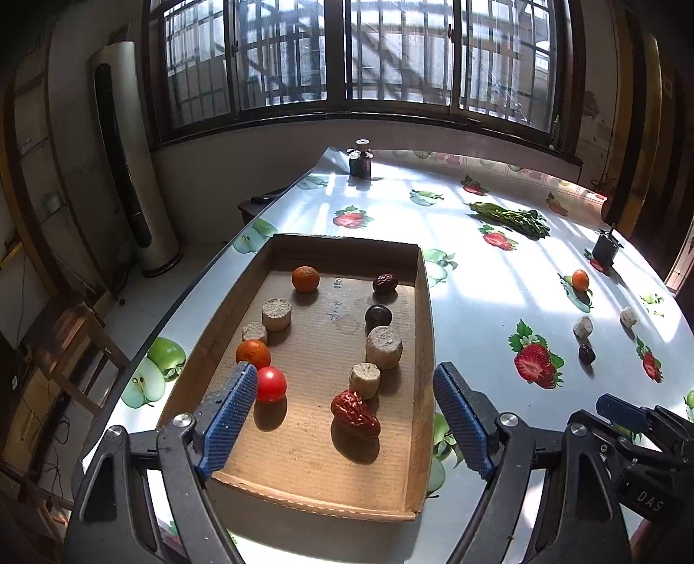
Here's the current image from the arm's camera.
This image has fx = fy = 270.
What is the distance between the camera and the cherry tomato at <271, 384> in cm? Just the number.

19.9

Is the spot at <163, 301> set back farther from the camera than the cardboard tray at <423, 347>? (Y/N)

Y

What's the depth to the spot at <148, 405> in cm? Just the number.

19.1

